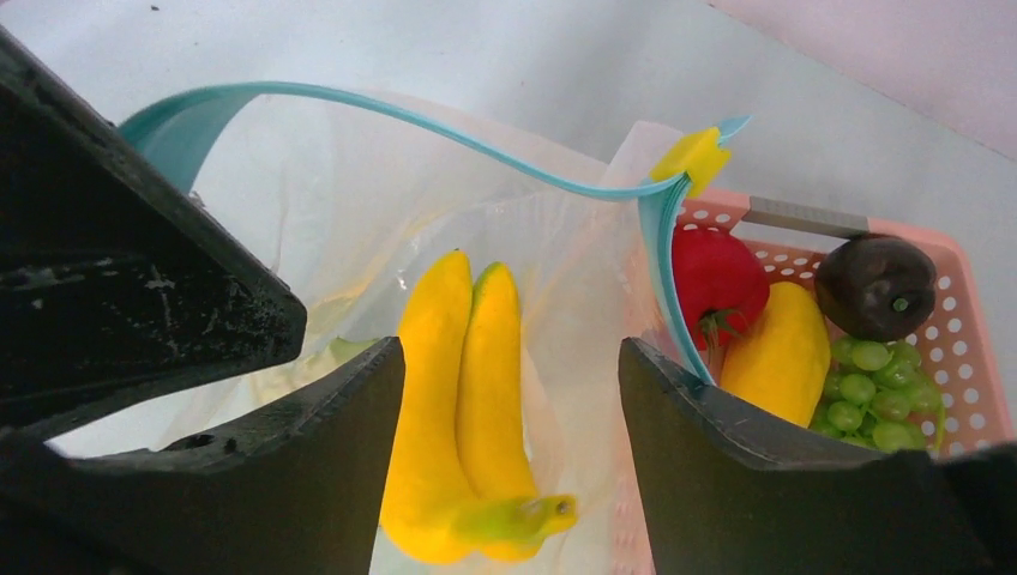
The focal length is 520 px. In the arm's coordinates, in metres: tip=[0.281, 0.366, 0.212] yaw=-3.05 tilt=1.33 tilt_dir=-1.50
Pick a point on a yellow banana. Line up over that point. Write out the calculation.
Yellow banana: pixel (468, 383)
Where the gripper would land: (497, 411)
Error right in the picture: about -0.013 m
Error up in the picture: about 0.012 m
Picture right, in the arm's axes = (cos(yaw), sin(yaw)) = (cos(-3.05), sin(-3.05)) = (-0.996, -0.091)
Picture up, in the arm's axes = (-sin(yaw), cos(yaw)) = (0.091, -0.996)
Move = error right * picture right + error up * picture up = -0.013 * (-0.996, -0.091) + 0.012 * (0.091, -0.996) = (0.014, -0.011) m
Goal = tip + move = (0.281, 0.366) + (0.014, -0.011) = (0.295, 0.355) m
Length of the move = sqrt(0.014^2 + (-0.011)^2) = 0.018 m
Already lined up (within 0.02 m)? 0.018 < 0.02, so yes
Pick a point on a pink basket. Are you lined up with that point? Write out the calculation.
Pink basket: pixel (948, 330)
Where the gripper would land: (497, 411)
Error right in the picture: about 0.291 m
Error up in the picture: about 0.069 m
Picture right, in the arm's axes = (cos(yaw), sin(yaw)) = (cos(-3.05), sin(-3.05)) = (-0.996, -0.091)
Picture up, in the arm's axes = (-sin(yaw), cos(yaw)) = (0.091, -0.996)
Move = error right * picture right + error up * picture up = 0.291 * (-0.996, -0.091) + 0.069 * (0.091, -0.996) = (-0.284, -0.095) m
Goal = tip + move = (0.281, 0.366) + (-0.284, -0.095) = (-0.003, 0.271) m
Length of the move = sqrt((-0.284)^2 + (-0.095)^2) = 0.299 m
Lined up (within 0.02 m)? 0.299 >= 0.02, so no
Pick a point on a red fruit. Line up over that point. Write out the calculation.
Red fruit: pixel (716, 282)
Where the gripper would land: (497, 411)
Error right in the picture: about 0.134 m
Error up in the picture: about 0.089 m
Picture right, in the arm's axes = (cos(yaw), sin(yaw)) = (cos(-3.05), sin(-3.05)) = (-0.996, -0.091)
Picture up, in the arm's axes = (-sin(yaw), cos(yaw)) = (0.091, -0.996)
Move = error right * picture right + error up * picture up = 0.134 * (-0.996, -0.091) + 0.089 * (0.091, -0.996) = (-0.125, -0.101) m
Goal = tip + move = (0.281, 0.366) + (-0.125, -0.101) = (0.156, 0.265) m
Length of the move = sqrt((-0.125)^2 + (-0.101)^2) = 0.161 m
Already lined up (within 0.02 m)? 0.161 >= 0.02, so no
